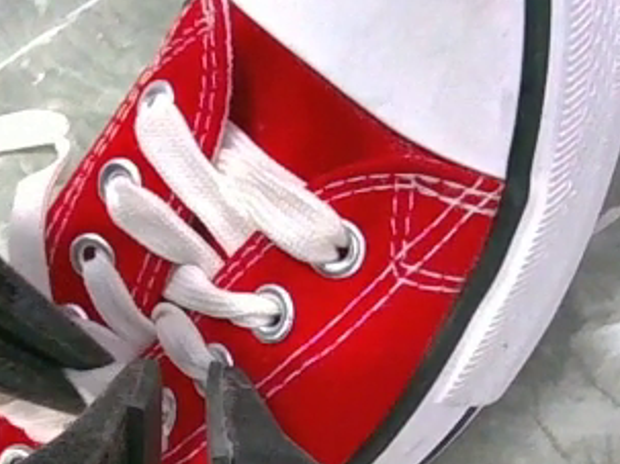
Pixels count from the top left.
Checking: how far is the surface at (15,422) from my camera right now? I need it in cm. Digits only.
16.5
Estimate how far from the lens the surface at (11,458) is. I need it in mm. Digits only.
172
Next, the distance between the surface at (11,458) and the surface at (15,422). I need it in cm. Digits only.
1.2
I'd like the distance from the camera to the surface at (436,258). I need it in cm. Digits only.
14.2
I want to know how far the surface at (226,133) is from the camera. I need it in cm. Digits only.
16.2
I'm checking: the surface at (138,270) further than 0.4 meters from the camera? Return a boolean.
False
